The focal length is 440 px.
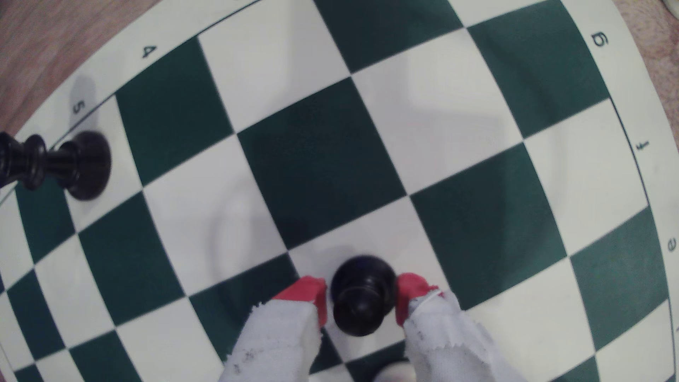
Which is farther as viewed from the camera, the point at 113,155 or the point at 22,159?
the point at 113,155

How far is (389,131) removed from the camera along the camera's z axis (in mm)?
119

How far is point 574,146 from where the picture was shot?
115 millimetres

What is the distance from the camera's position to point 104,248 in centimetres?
12.6

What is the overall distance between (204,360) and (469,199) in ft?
0.313

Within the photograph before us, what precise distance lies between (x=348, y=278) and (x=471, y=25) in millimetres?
81

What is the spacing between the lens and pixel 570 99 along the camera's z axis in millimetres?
114

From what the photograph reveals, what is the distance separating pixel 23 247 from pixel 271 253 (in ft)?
0.392

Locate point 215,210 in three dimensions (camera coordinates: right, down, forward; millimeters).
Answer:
(-41, 3, 123)

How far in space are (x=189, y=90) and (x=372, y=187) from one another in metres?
0.064

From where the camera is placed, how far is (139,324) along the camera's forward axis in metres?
0.126

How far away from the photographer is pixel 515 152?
0.116 meters

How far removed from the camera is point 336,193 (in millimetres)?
120

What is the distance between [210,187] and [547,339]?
11.2 cm

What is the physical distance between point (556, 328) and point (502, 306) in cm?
2.1

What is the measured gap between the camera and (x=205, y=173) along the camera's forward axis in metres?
0.123

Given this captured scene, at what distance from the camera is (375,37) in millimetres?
118

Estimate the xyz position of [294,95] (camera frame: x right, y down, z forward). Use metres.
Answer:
(-0.018, -0.030, 0.120)

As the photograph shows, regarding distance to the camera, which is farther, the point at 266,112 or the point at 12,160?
the point at 266,112

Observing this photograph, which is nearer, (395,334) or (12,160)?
(12,160)

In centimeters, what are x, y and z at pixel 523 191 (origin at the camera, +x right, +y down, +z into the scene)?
(4.7, -0.2, 11.6)
